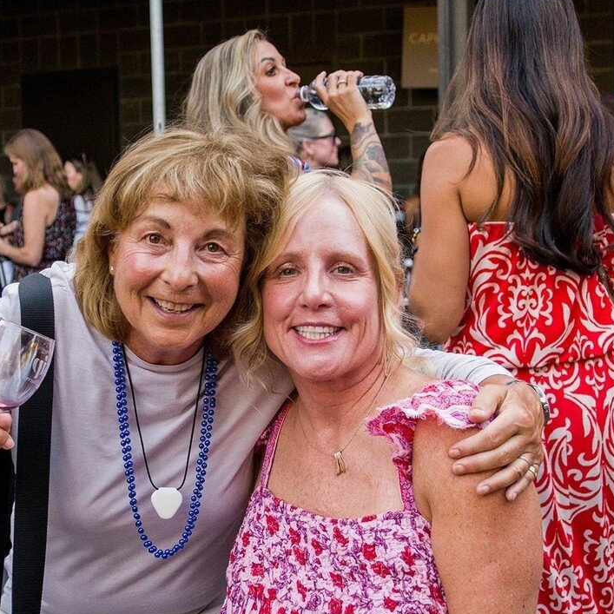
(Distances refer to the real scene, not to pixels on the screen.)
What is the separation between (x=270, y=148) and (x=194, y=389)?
0.46 m

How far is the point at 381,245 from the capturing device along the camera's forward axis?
7.92 ft

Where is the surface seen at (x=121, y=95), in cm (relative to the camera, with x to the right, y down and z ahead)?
(-153, -173, 1186)

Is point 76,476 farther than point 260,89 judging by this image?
No

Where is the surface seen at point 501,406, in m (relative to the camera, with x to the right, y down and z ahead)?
(0.30, 0.15, 2.23)

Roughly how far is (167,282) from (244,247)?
16cm

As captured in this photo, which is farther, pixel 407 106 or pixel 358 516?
pixel 407 106

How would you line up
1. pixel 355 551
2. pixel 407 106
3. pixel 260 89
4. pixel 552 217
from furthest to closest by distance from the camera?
pixel 407 106, pixel 260 89, pixel 552 217, pixel 355 551

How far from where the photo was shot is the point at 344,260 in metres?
2.39

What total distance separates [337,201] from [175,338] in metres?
0.36

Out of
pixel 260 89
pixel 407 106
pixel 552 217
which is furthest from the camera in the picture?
pixel 407 106

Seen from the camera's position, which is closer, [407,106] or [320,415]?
[320,415]

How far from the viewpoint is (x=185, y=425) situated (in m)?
2.50

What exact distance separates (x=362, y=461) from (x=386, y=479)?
2.4 inches

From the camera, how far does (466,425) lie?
7.19 ft

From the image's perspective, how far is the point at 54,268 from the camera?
266 cm

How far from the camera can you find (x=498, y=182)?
3237mm

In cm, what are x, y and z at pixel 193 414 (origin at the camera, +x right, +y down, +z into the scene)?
(-20, 19, 252)

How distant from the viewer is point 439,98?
9957mm

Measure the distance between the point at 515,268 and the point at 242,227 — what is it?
99 centimetres

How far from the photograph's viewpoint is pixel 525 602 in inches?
85.2

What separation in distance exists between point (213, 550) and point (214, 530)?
0.05 meters

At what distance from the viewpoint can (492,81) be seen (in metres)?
3.29
